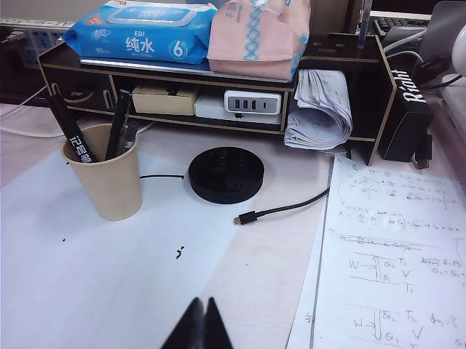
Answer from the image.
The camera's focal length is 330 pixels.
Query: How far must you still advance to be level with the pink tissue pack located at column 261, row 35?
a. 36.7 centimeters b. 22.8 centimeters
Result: a
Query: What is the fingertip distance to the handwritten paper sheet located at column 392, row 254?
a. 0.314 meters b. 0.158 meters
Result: a
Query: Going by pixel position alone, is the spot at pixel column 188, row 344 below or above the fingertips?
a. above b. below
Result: b
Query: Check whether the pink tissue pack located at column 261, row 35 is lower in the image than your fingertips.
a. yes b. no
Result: b
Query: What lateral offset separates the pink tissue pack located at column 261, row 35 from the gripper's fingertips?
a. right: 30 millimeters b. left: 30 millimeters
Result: a
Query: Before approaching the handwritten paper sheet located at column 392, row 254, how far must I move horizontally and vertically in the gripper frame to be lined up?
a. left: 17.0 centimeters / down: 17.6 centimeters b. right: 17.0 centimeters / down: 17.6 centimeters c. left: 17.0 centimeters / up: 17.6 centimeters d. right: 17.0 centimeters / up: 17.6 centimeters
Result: b
